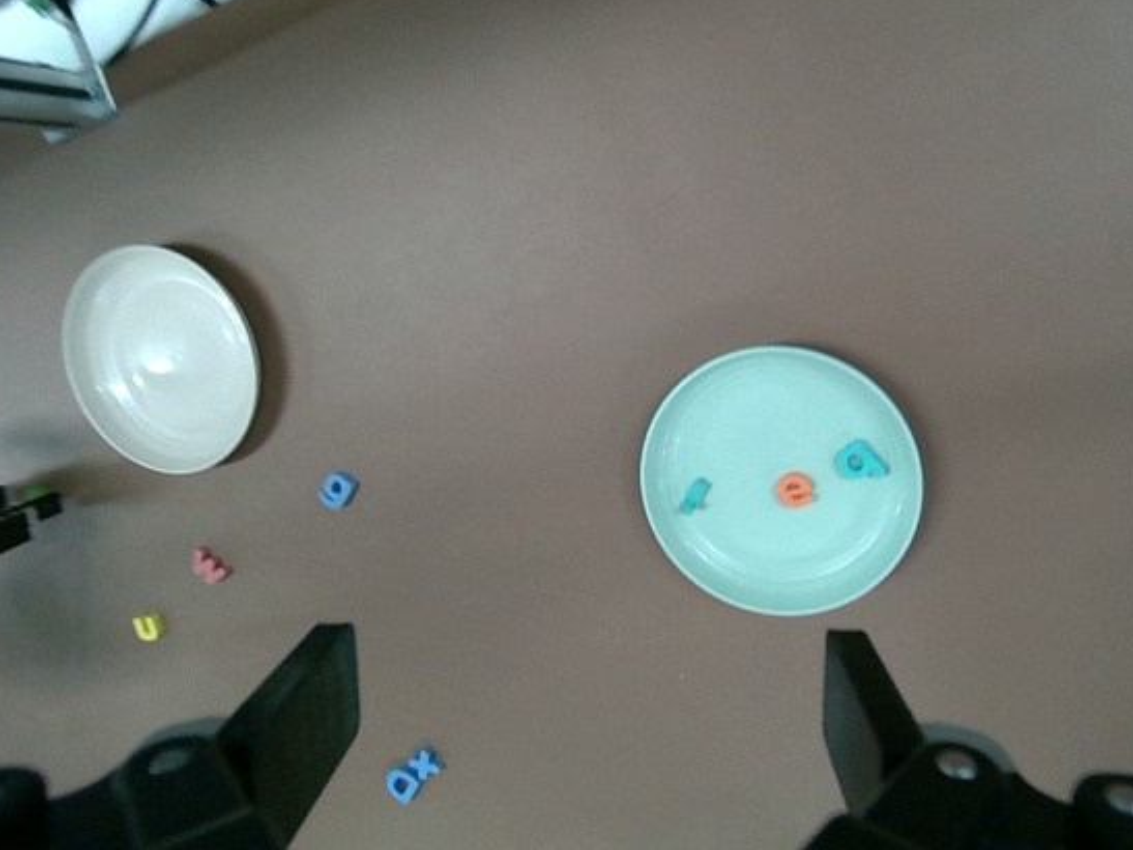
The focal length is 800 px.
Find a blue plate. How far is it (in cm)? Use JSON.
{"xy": [767, 413], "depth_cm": 58.0}
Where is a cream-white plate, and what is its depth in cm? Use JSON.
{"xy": [160, 357], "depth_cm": 69.9}
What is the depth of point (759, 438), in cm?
58.6
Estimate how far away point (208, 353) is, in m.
0.685
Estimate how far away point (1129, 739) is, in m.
0.561
